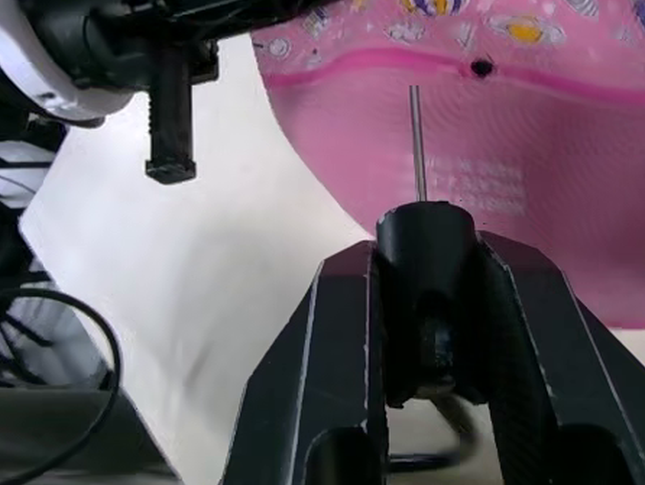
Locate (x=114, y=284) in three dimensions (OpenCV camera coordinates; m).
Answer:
(-0.166, 0.034, 0.469)

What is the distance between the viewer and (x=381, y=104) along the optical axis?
174 millimetres

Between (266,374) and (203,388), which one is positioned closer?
(266,374)

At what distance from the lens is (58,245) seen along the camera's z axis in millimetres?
580

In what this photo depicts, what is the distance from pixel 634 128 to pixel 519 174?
3.3 cm

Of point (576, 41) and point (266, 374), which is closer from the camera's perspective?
point (266, 374)

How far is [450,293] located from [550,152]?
82 millimetres

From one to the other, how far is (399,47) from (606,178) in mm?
70

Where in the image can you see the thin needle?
[417, 144]

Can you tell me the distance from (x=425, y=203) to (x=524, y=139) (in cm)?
7.1

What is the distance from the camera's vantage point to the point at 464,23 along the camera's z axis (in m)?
0.150

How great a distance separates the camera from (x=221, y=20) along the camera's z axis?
180mm

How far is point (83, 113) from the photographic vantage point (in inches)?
7.83

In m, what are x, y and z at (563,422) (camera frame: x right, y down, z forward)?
(0.025, 0.019, 0.058)

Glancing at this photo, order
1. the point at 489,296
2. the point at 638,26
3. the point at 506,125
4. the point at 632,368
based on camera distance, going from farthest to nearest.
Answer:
the point at 506,125 > the point at 638,26 > the point at 489,296 > the point at 632,368

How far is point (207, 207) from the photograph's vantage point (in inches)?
16.11

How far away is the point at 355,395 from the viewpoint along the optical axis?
6.2cm

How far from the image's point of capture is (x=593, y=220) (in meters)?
0.143
